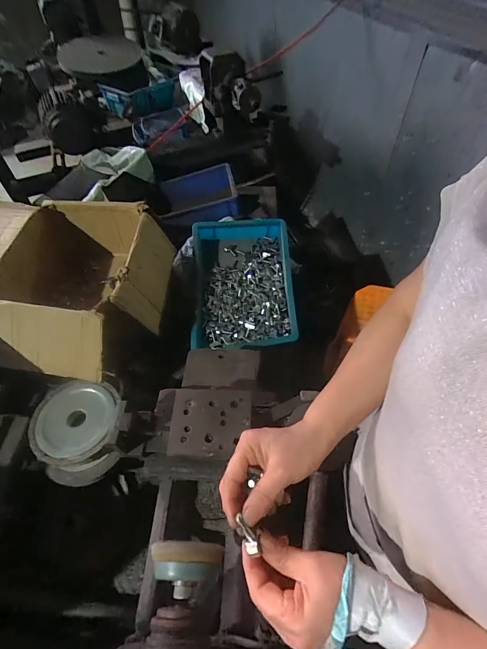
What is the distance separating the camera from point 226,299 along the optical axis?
0.86 metres

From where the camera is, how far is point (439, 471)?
207 mm

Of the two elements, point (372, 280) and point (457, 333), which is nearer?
point (457, 333)

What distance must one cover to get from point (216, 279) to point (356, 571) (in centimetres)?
71.7

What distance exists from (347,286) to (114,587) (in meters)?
1.34

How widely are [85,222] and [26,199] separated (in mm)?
778

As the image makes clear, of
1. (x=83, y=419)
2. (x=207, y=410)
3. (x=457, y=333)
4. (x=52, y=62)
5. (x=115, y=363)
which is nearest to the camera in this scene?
(x=457, y=333)

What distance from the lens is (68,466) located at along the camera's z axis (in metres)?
0.59

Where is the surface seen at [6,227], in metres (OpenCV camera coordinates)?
(-0.543, -0.223, 0.772)

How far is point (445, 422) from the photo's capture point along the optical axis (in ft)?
0.67

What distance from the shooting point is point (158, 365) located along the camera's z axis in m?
0.81

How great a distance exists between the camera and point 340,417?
0.34 metres

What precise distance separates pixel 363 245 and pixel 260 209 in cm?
64.8

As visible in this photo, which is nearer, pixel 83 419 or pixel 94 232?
pixel 83 419

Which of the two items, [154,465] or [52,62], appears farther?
[52,62]

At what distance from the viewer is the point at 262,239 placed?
946mm

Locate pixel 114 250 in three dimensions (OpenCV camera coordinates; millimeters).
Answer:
(-357, -205, 933)

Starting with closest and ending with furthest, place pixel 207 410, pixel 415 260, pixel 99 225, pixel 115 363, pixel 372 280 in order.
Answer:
pixel 207 410 < pixel 115 363 < pixel 99 225 < pixel 415 260 < pixel 372 280

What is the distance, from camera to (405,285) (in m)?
0.38

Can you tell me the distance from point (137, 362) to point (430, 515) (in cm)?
67.5

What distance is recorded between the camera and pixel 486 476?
181 millimetres

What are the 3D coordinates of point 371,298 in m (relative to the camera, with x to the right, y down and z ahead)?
(0.411, -0.083, 1.082)

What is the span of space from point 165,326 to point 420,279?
1.911 feet
